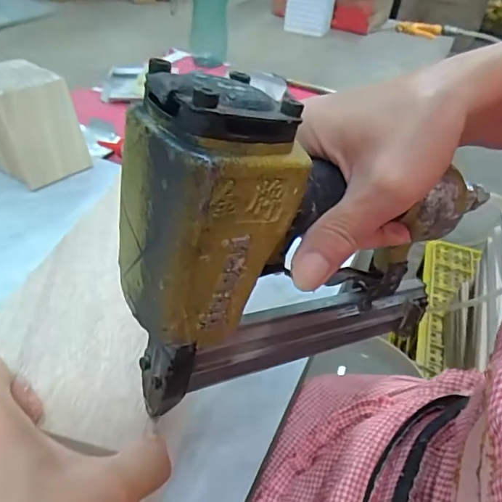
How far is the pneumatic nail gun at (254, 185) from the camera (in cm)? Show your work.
Edges: (119, 196), (489, 196)
Actual size ≈ 19.0 cm
Size in the image = 489 - 119 = 370 px
Focal length ≈ 470 px
Depth = focal length × actual size / size in the image = 470 × 19.0 / 370 = 24.1 cm
